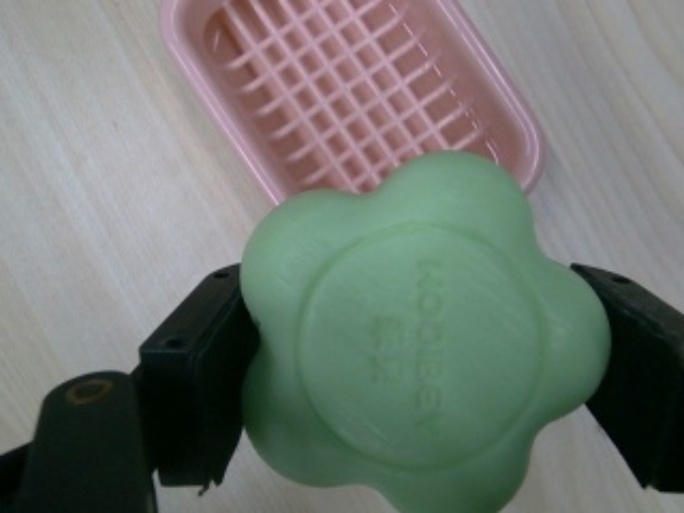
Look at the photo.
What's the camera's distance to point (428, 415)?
2.7 in
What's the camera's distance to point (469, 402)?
2.7 in
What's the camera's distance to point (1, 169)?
7.4 in
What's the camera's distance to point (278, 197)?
5.8 in
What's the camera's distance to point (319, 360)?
2.7 in
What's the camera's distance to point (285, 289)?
2.8 in
